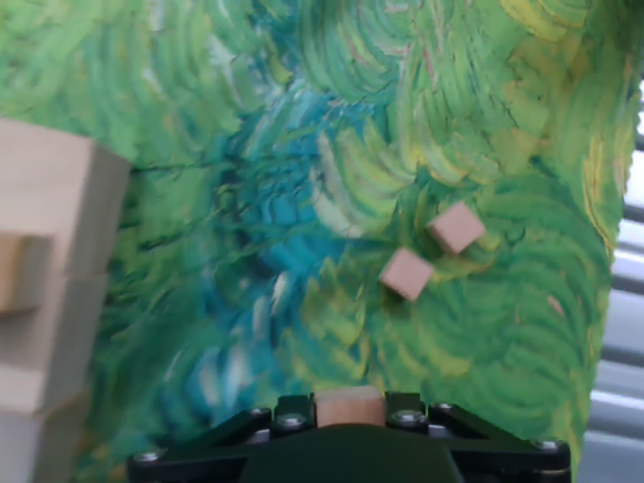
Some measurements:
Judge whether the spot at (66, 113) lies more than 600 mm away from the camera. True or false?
False.
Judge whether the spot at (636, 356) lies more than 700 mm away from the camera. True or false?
False.
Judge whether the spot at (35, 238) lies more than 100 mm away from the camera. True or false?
True.
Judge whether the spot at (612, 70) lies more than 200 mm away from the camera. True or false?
True.
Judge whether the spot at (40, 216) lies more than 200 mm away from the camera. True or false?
True.
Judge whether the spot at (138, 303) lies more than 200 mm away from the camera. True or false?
True.
